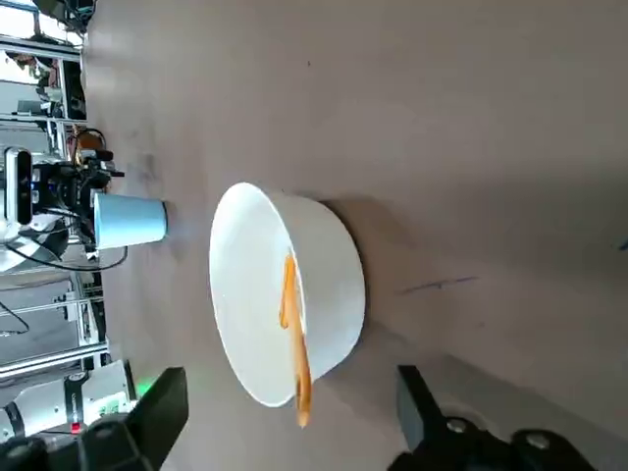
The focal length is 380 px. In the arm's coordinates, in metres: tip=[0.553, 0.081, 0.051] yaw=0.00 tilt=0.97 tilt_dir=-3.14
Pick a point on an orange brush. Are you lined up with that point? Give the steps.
Orange brush: pixel (297, 343)
Going straight down, the gripper lands at: (387, 341)
Gap right in the picture ≈ 0.003 m
Gap up in the picture ≈ 0.012 m
Picture right, in the arm's axes = (cos(yaw), sin(yaw)) = (cos(0.00), sin(0.00)) = (1.000, 0.000)
Picture up, in the arm's axes = (-sin(yaw), cos(yaw)) = (0.000, 1.000)
Move = gap right × picture right + gap up × picture up = 0.003 × (1.000, 0.000) + 0.012 × (0.000, 1.000) = (0.003, 0.012) m
Target = tip + move = (0.553, 0.081) + (0.003, 0.012) = (0.556, 0.093) m
Length of the move = √(0.003² + 0.012²) = 0.012 m
Lined up (within 0.02 m)? 0.012 < 0.02, so yes
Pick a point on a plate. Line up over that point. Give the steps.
Plate: pixel (340, 284)
Going straight down, the gripper lands at: (387, 341)
Gap right in the picture ≈ -0.007 m
Gap up in the picture ≈ 0.030 m
Picture right, in the arm's axes = (cos(yaw), sin(yaw)) = (cos(0.00), sin(0.00)) = (1.000, 0.000)
Picture up, in the arm's axes = (-sin(yaw), cos(yaw)) = (0.000, 1.000)
Move = gap right × picture right + gap up × picture up = -0.007 × (1.000, 0.000) + 0.030 × (0.000, 1.000) = (-0.007, 0.030) m
Target = tip + move = (0.553, 0.081) + (-0.007, 0.030) = (0.546, 0.111) m
Length of the move = √((-0.007)² + 0.030²) = 0.031 m
Lined up already (within 0.02 m)? 0.031 ≥ 0.02, so no
